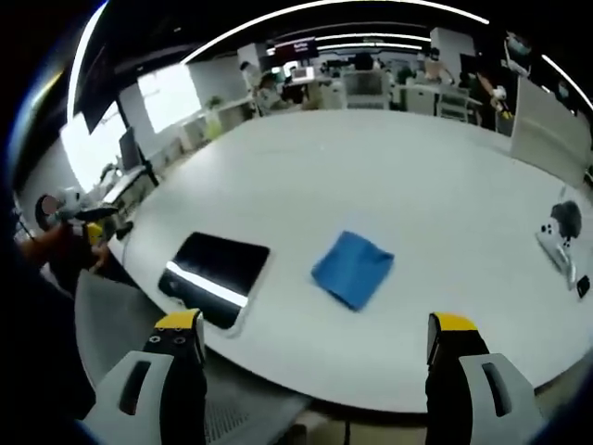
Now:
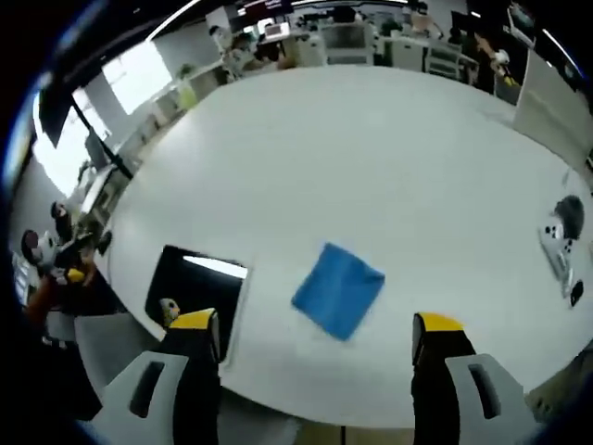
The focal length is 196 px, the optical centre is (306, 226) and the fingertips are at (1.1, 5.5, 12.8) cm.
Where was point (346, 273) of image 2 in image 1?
[361, 254]
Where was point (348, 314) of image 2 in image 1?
[362, 287]
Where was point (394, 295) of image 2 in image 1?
[405, 277]
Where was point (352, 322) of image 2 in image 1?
[365, 294]
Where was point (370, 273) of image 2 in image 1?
[380, 252]
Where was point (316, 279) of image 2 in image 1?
[333, 257]
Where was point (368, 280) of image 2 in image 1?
[379, 259]
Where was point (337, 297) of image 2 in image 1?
[352, 272]
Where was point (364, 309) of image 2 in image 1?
[376, 283]
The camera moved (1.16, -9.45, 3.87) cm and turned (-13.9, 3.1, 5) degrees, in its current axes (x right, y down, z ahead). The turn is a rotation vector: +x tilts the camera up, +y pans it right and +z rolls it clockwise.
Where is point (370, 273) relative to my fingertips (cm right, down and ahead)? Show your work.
Match in image 1: (380, 252)
Lens distortion: small
Without the rotation = (380, 252) rotated by (13.9, -3.1, -5) degrees = (368, 198)
Disparity in y = 198 − 273 = -75 px
Pixels from centre = 198 − 226 = -28 px
Depth = (focal length × move down − pixels from centre × move ahead) ÷ disparity = (196 × (-9.45) − (-28) × 3.87) ÷ (-75) = (-1852.2 − (-108.36)) ÷ (-75) = -1743.84 ÷ (-75) = 23.3 cm
Right of the camera ≈ 8.0 cm
Down from the camera ≈ 5.9 cm
Offset = (right, down, depth) − fingertips = (8.0, 5.9, 23.3) − (1.1, 5.5, 12.8) = (6.9, 0.4, 10.5) cm
Is that point where the fingertips would close? no
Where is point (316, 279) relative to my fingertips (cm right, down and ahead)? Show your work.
Match in image 1: (333, 257)
Lens distortion: small
Without the rotation = (333, 257) rotated by (13.9, -3.1, -5) degrees = (323, 207)
Disparity in y = 207 − 279 = -72 px
Pixels from centre = 207 − 226 = -19 px
Depth = (focal length × move down − pixels from centre × move ahead) ÷ disparity = (196 × (-9.45) − (-19) × 3.87) ÷ (-72) = (-1852.2 − (-73.53)) ÷ (-72) = -1778.67 ÷ (-72) = 24.7 cm
Right of the camera ≈ 1.3 cm
Down from the camera ≈ 6.9 cm
Offset = (right, down, depth) − fingertips = (1.3, 6.9, 24.7) − (1.1, 5.5, 12.8) = (0.2, 1.4, 11.9) cm
Is that point where the fingertips would close? no
